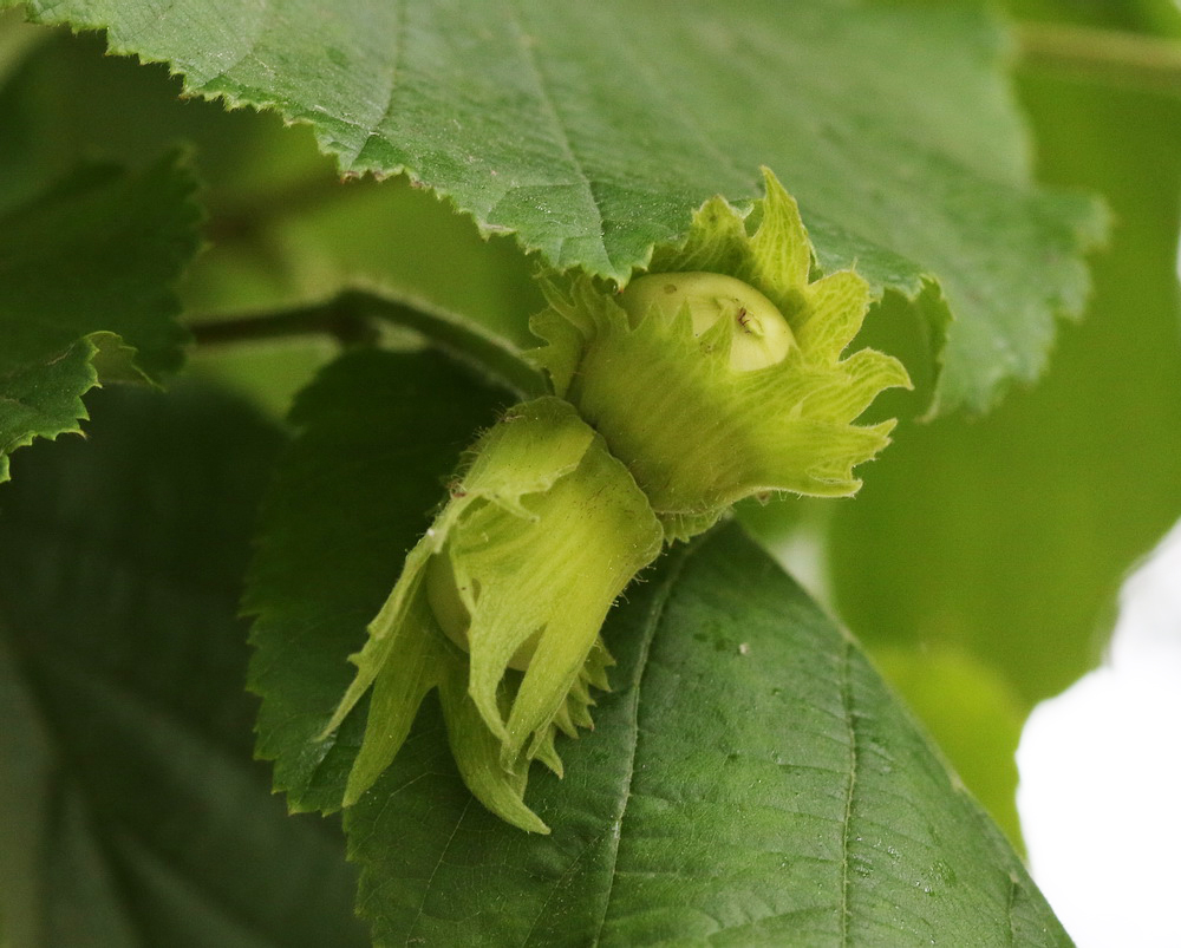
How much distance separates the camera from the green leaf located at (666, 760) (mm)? 162 millimeters
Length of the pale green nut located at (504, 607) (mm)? 33 millimeters
